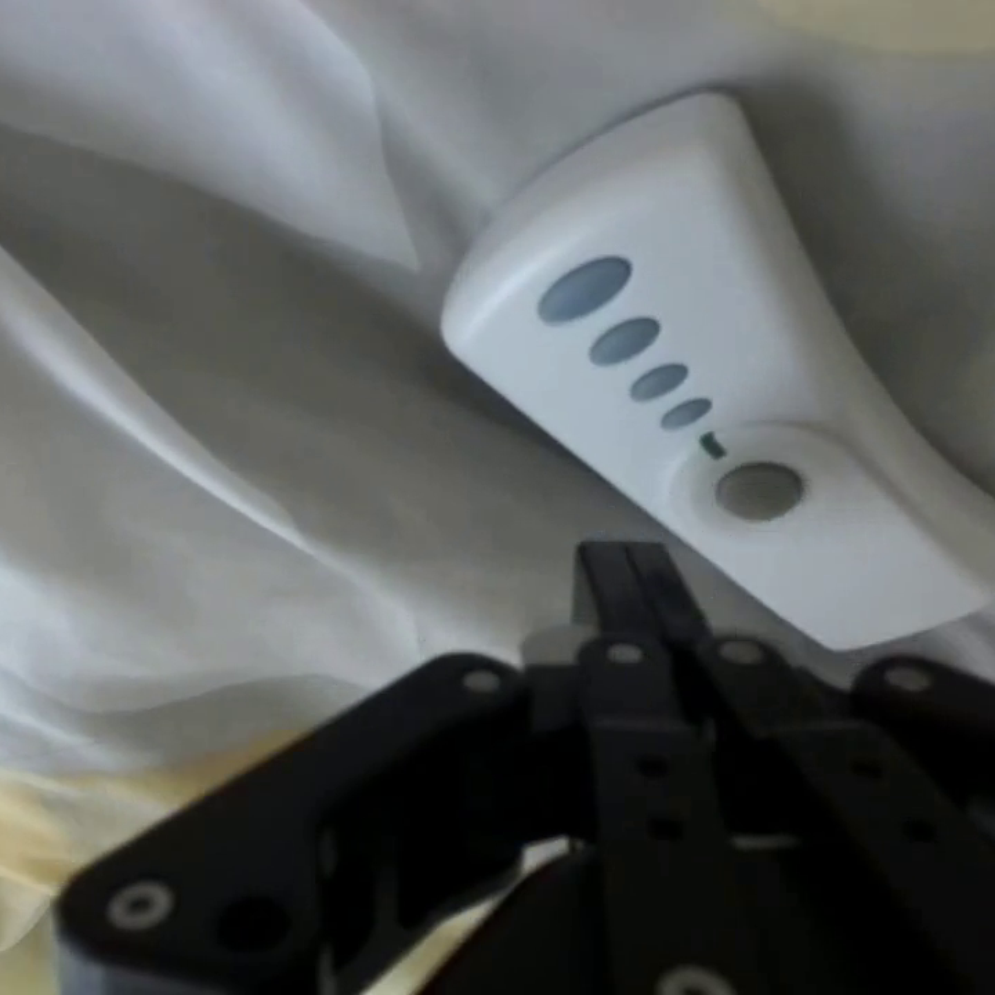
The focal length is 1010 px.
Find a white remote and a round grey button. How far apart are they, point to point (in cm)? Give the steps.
White remote: pixel (792, 365), depth ≈ 17.1 cm
Round grey button: pixel (762, 489), depth ≈ 18.7 cm
Gap in the image plane ≈ 2.1 cm
Depth gap = 18.7 - 17.1 = 1.6 cm
Distance = √(gap in the image plane² + depth gap²) = √(2.1² + 1.6²) = 2.6 cm
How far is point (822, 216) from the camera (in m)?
0.17
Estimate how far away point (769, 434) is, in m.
0.18
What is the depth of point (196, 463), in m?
0.18
